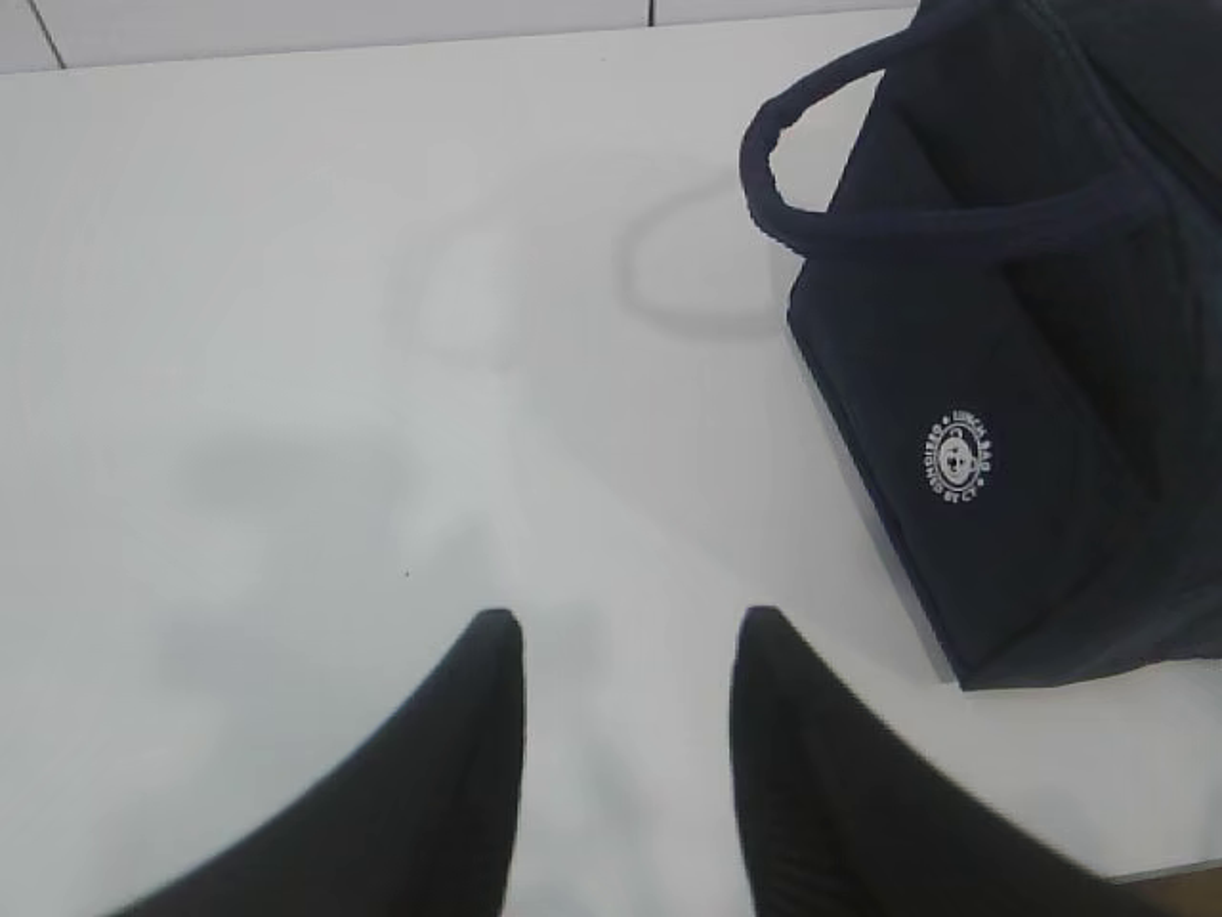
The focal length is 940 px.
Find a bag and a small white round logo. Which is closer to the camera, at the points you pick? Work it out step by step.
Bag: pixel (1007, 297), depth ≈ 30.2 cm
Small white round logo: pixel (957, 444), depth ≈ 33.9 cm
Compare the depths: 30.2 < 33.9
Closer: bag
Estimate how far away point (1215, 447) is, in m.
0.24
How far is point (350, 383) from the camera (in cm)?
45.5
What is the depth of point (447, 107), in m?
0.60
